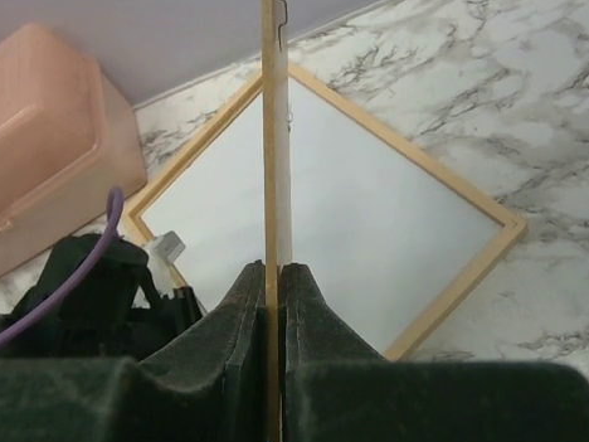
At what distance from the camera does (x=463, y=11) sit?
2.104 ft

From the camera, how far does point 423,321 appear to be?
0.50 meters

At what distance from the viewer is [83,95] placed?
686 mm

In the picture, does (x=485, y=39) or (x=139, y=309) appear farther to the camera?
(x=485, y=39)

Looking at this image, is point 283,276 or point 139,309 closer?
point 283,276

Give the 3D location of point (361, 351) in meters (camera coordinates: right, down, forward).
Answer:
(0.011, 0.022, 0.083)

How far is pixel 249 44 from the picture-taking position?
0.77 meters

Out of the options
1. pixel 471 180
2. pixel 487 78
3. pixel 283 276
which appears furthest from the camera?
pixel 487 78

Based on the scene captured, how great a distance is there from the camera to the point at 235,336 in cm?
9.0

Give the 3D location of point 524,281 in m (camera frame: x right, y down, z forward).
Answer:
(0.224, 0.059, 0.478)

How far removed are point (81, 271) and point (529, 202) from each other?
428mm

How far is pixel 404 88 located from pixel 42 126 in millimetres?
457

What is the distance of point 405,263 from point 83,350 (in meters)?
0.33

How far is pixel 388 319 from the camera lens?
51.8 centimetres

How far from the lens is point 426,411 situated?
0.03 m

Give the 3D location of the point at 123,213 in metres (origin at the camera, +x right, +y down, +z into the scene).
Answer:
(-0.255, -0.011, 0.741)

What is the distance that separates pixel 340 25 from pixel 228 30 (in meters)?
0.17

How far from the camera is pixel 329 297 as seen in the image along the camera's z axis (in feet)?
1.83

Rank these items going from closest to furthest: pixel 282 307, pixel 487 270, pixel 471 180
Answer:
1. pixel 282 307
2. pixel 487 270
3. pixel 471 180

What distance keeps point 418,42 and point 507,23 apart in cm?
11.1

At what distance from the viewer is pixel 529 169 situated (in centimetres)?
52.0

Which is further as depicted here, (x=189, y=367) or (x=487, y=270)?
(x=487, y=270)

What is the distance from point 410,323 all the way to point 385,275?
59 millimetres
